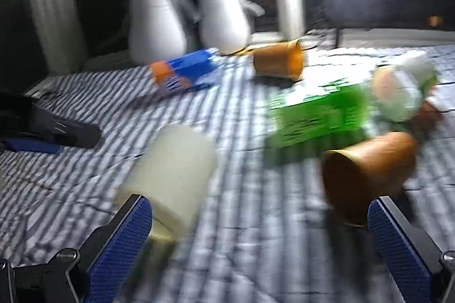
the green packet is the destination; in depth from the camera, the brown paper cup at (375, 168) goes farther
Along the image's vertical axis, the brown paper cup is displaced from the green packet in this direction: down.
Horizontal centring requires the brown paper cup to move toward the left.
